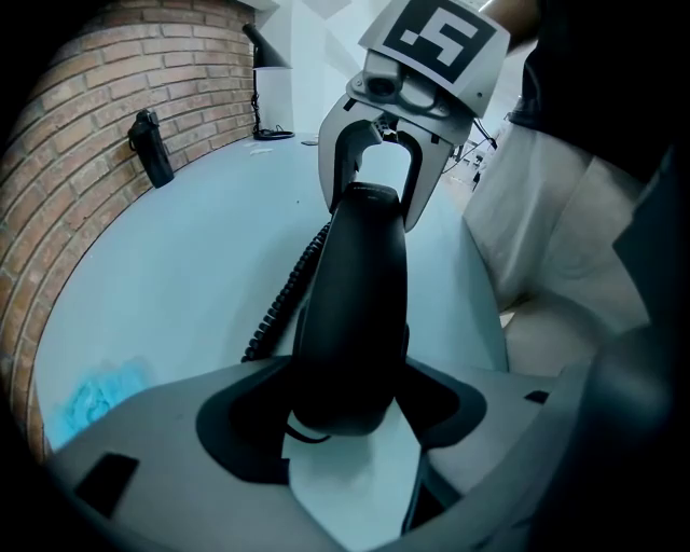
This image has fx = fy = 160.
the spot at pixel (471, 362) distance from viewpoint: 106 millimeters.
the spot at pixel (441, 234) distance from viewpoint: 208 millimeters.
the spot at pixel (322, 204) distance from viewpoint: 225 millimeters.
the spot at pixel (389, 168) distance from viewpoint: 350 millimeters.
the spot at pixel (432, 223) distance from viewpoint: 223 millimeters.
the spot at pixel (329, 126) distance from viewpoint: 113 millimeters.
